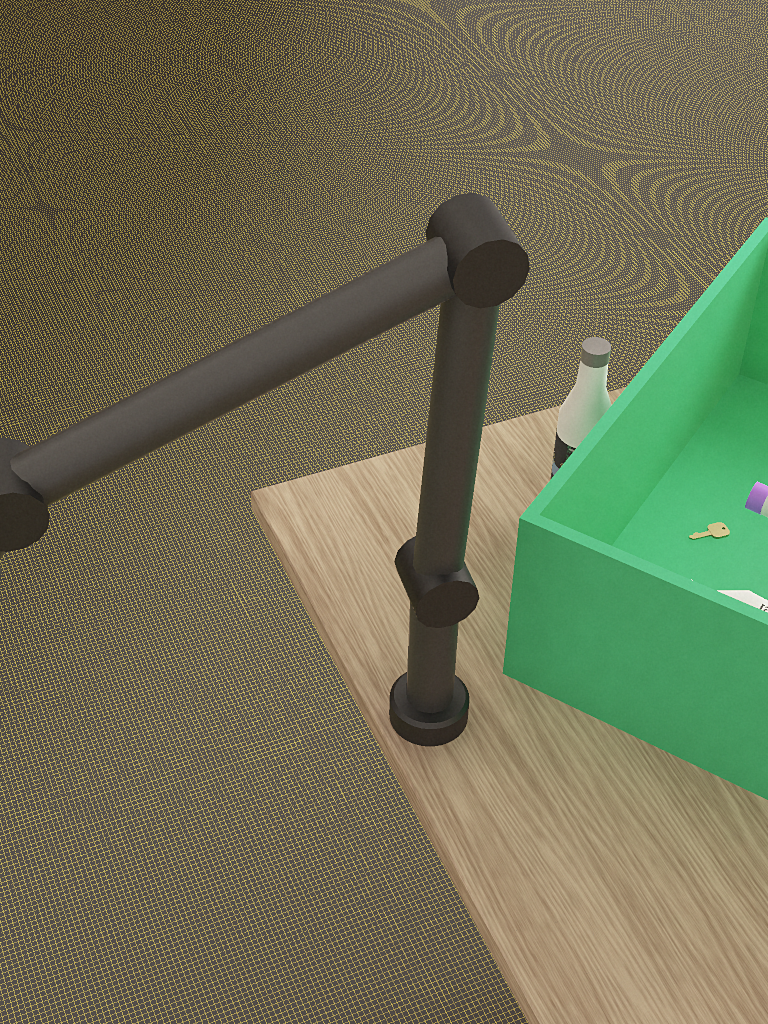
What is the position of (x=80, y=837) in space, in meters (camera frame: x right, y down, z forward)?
(-0.479, 0.514, 2.391)

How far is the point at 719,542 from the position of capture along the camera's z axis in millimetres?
1678

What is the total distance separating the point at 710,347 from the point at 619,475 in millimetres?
231

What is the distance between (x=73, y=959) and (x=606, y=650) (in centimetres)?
117.3

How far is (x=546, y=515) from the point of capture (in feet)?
4.633

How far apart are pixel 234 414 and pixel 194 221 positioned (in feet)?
2.413

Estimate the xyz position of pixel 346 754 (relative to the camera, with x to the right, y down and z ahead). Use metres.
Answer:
(-0.062, 0.403, 2.516)

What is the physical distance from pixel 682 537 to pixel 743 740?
33.6 centimetres

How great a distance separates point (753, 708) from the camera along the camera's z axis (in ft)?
4.491

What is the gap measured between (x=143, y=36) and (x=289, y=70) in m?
0.468

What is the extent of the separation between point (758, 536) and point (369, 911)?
3.129 feet

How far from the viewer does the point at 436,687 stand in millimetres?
1432

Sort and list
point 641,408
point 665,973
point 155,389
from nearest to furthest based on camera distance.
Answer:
1. point 155,389
2. point 665,973
3. point 641,408

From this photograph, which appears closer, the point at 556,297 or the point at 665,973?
the point at 665,973

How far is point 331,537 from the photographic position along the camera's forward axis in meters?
1.678

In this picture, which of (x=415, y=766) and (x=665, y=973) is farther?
(x=415, y=766)

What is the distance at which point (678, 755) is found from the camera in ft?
4.808

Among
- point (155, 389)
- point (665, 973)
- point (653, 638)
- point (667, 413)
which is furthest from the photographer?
point (667, 413)

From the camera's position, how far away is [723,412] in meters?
1.841

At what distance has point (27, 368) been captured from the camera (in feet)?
10.636

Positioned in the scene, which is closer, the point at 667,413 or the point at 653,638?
the point at 653,638

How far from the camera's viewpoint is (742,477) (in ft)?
5.762

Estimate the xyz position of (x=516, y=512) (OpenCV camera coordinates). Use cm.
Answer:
(15.0, 0.1, 171.2)
